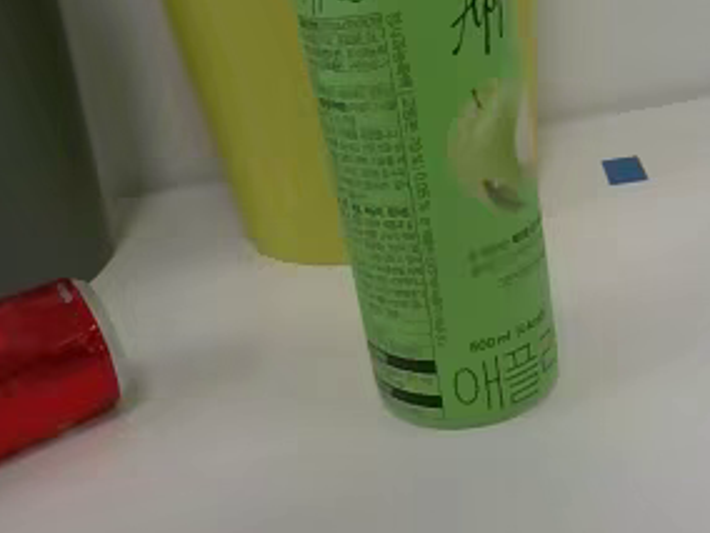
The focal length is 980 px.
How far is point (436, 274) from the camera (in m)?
0.297
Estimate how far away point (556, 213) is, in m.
0.471
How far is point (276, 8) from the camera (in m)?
0.405
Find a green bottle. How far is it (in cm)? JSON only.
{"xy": [406, 8], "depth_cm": 26.0}
